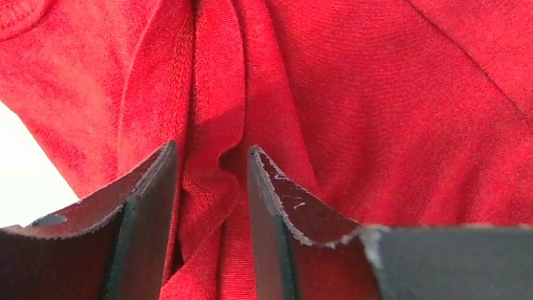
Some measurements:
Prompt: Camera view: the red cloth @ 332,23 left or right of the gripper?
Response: right

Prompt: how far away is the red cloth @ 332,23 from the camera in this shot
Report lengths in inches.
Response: around 6.1in

